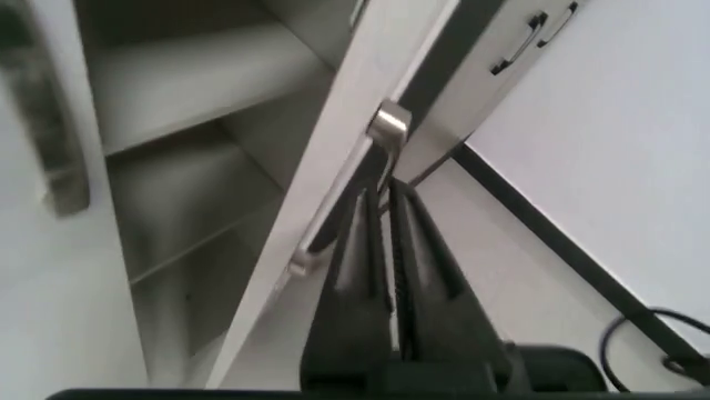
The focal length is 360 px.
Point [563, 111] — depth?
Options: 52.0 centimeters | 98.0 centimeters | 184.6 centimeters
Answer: 98.0 centimeters
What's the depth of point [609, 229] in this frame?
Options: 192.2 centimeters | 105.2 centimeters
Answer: 105.2 centimeters
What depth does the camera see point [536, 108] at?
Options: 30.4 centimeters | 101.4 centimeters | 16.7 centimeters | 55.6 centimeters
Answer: 101.4 centimeters
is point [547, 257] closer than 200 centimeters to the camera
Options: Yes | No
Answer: Yes
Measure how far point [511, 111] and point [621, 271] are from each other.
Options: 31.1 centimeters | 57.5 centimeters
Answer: 57.5 centimeters
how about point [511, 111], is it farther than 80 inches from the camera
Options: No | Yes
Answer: No
